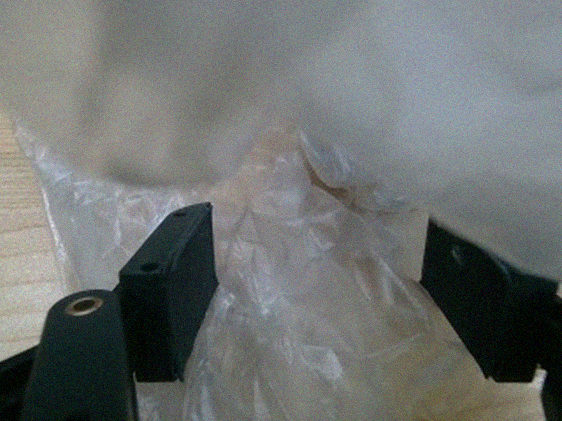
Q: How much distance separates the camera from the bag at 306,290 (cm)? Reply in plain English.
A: It's 9.3 cm away.
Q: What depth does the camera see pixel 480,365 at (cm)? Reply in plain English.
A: Roughly 7.4 cm.
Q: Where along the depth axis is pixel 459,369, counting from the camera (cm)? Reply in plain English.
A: Depth: 8.7 cm.
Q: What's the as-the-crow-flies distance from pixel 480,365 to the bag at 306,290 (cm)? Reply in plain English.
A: They're about 4.0 cm apart.
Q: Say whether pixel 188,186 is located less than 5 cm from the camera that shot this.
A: No
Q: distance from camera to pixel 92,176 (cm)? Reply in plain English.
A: Looks like 11.1 cm.
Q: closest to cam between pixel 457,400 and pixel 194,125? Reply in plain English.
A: Pixel 457,400 is in front.
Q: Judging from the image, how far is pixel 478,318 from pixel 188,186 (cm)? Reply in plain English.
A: It's about 8.1 cm.
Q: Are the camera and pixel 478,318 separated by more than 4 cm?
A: Yes
